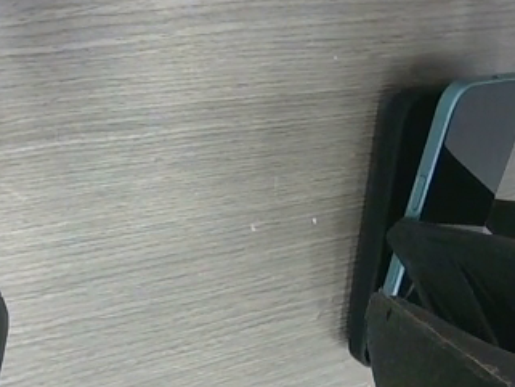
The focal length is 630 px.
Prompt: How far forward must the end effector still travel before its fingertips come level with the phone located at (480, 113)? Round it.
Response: Something like 0.15 m.

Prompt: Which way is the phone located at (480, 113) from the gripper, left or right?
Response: My answer: right.

